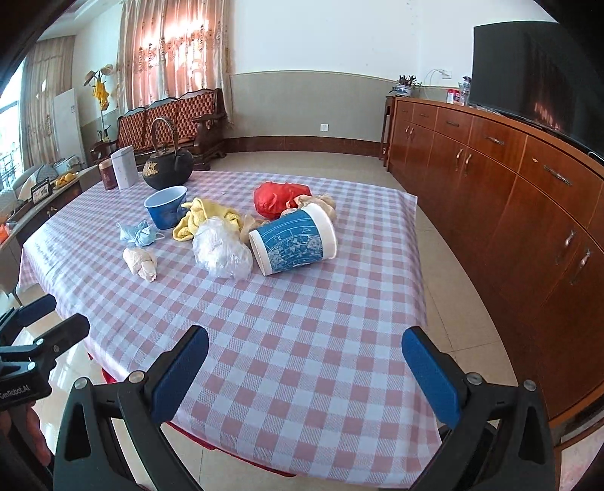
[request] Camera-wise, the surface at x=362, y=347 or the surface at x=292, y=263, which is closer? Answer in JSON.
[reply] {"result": "surface at x=362, y=347"}
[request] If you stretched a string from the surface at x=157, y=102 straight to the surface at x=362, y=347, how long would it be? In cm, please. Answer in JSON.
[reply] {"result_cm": 324.6}
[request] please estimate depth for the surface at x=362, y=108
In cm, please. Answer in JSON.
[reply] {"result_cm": 210.8}
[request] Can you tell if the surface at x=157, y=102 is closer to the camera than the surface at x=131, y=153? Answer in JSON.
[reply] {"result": false}
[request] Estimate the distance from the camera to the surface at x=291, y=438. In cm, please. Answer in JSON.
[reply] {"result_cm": 13.4}
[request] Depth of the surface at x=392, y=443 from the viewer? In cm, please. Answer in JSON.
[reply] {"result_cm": 12.6}
